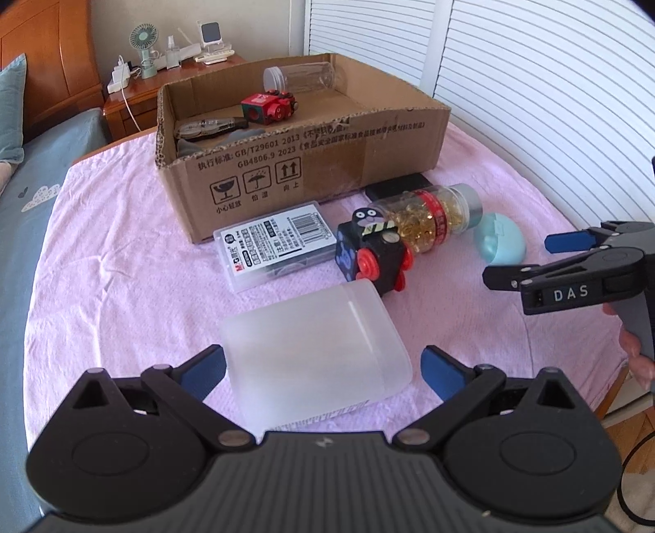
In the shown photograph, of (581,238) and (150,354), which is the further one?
(581,238)

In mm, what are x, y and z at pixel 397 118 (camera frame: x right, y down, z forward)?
(60, -126, 218)

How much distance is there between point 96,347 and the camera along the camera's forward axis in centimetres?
16.9

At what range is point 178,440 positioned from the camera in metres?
0.05

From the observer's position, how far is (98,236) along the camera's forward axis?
0.757 ft

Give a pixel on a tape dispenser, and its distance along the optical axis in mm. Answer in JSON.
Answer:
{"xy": [208, 127], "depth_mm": 299}

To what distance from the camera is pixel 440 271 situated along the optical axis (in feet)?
0.71

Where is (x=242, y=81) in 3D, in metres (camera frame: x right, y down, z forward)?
(-0.109, -0.264, 0.346)

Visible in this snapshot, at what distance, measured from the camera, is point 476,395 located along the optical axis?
73mm

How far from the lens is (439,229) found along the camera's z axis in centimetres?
20.1

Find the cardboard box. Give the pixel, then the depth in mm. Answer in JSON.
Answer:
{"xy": [327, 164], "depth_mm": 226}

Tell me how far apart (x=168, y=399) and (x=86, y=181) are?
1.197 ft

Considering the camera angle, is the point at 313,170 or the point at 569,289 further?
the point at 313,170

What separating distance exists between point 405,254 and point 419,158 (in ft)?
0.47

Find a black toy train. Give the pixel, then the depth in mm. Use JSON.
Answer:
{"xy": [370, 256], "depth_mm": 165}

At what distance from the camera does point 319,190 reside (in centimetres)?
24.3

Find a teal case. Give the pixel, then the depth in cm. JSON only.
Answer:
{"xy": [499, 239], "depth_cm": 21.5}

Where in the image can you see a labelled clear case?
(278, 246)

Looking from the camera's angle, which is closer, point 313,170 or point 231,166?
point 231,166

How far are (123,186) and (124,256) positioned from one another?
113 millimetres

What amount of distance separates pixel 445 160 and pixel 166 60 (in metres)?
1.02

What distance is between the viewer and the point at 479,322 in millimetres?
192

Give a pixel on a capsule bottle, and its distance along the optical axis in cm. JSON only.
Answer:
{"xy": [434, 217], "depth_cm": 19.7}
